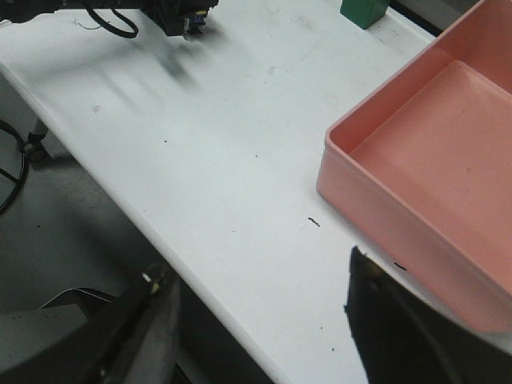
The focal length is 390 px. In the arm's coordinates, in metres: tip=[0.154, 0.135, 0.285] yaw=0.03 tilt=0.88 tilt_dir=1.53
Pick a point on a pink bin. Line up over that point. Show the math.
Pink bin: at (417, 167)
Spot straight below the gripper: (238, 371)
Offset right in the picture: about 0.207 m
Offset up in the picture: about 0.213 m
Picture right, in the arm's axes = (cos(yaw), sin(yaw)) = (cos(0.03), sin(0.03)) = (1.000, 0.030)
Picture up, in the arm's axes = (-sin(yaw), cos(yaw)) = (-0.030, 1.000)
Move = offset right * picture right + offset up * picture up = 0.207 * (1.000, 0.030) + 0.213 * (-0.030, 1.000) = (0.201, 0.219) m
Goal = tip + move = (0.154, 0.135) + (0.201, 0.219) = (0.355, 0.354) m
Length of the move = sqrt(0.201^2 + 0.219^2) = 0.297 m
Lined up to begin with (within 0.02 m)? 0.297 >= 0.02, so no
